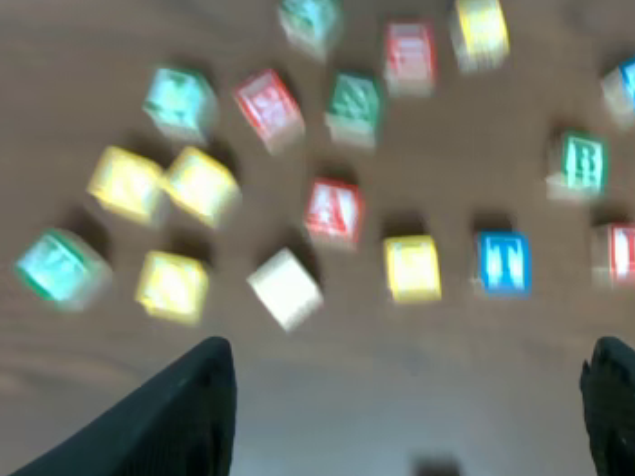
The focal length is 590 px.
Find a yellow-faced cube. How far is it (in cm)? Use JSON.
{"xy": [174, 277], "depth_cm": 33.4}
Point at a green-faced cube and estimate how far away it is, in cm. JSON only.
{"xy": [62, 268], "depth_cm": 32.7}
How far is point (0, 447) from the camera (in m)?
0.331
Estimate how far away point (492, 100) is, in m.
0.414
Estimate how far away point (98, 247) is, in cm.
36.0
